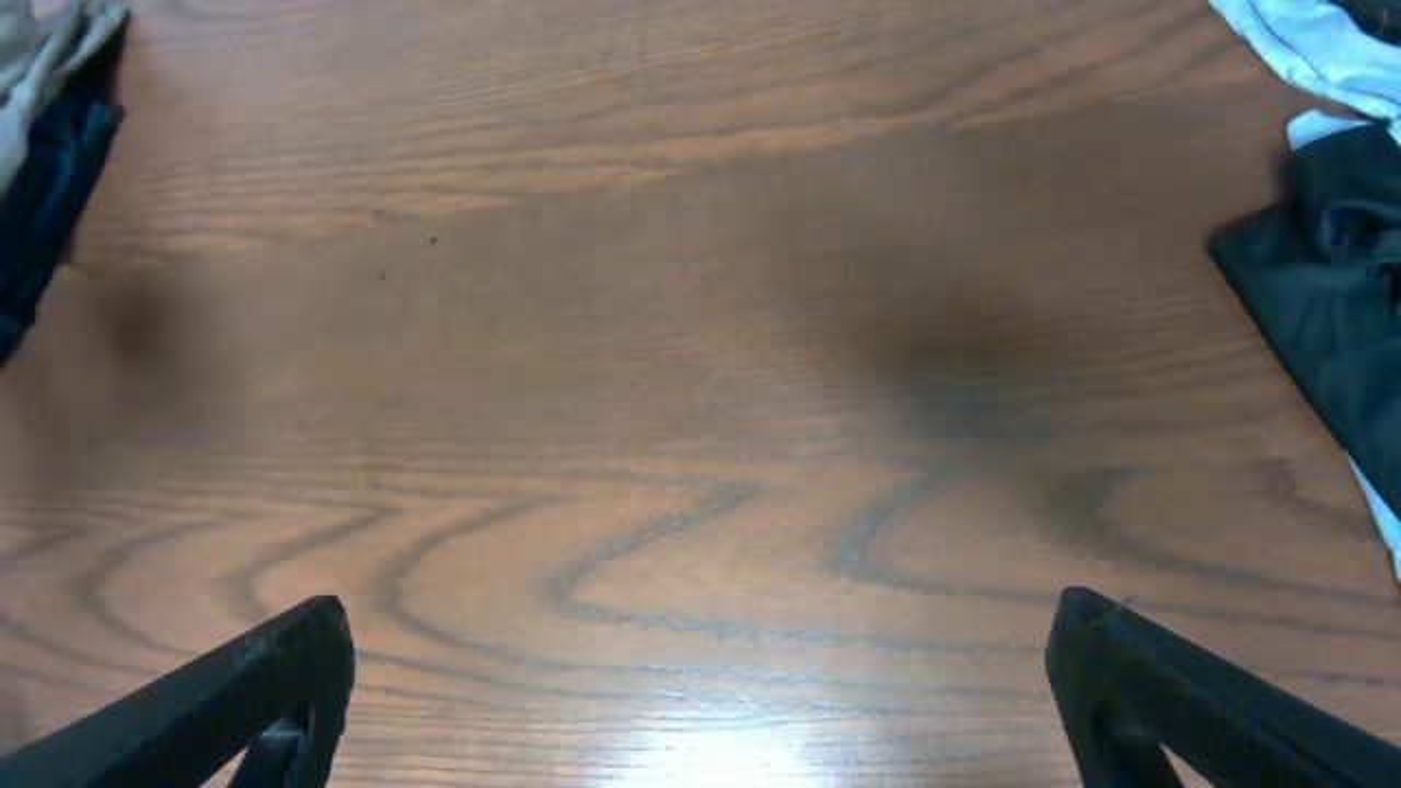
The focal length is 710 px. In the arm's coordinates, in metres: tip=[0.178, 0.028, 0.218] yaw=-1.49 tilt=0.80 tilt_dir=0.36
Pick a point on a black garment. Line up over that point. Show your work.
Black garment: pixel (1310, 255)
Where the gripper would land: (837, 641)
Gap right in the image ~ 0.200 m
Gap up in the image ~ 0.150 m
Image right, in the arm's axes = (cos(yaw), sin(yaw)) = (cos(-1.49), sin(-1.49)) = (0.081, -0.997)
Image up, in the arm's axes = (-sin(yaw), cos(yaw)) = (0.997, 0.081)
Move = gap right * image right + gap up * image up = 0.200 * (0.081, -0.997) + 0.150 * (0.997, 0.081) = (0.166, -0.187) m
Target = tip + move = (0.178, 0.028) + (0.166, -0.187) = (0.344, -0.159) m
Distance to move = sqrt(0.166**2 + (-0.187)**2) = 0.250 m
Lined up to begin with (within 0.02 m)? 0.250 >= 0.02, so no
